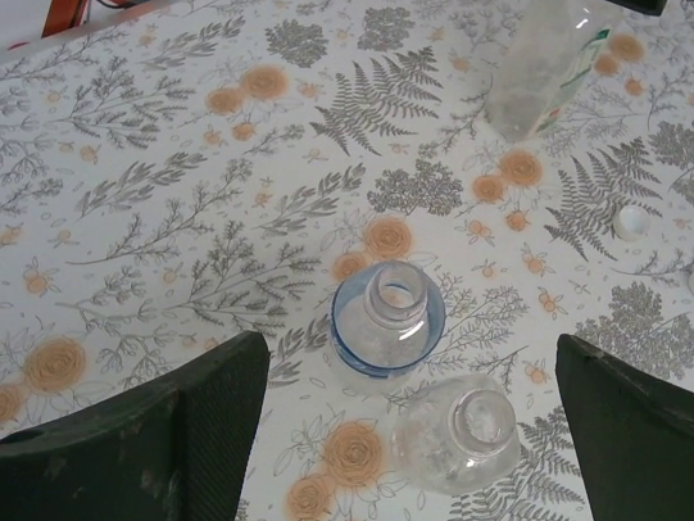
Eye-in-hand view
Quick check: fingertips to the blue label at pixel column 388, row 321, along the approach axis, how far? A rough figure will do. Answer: 6 cm
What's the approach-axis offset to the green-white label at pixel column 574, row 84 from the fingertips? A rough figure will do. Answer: 31 cm
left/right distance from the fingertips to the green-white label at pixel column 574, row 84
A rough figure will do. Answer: Right 13 cm
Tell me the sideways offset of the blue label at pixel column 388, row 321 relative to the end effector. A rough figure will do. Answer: Left 1 cm
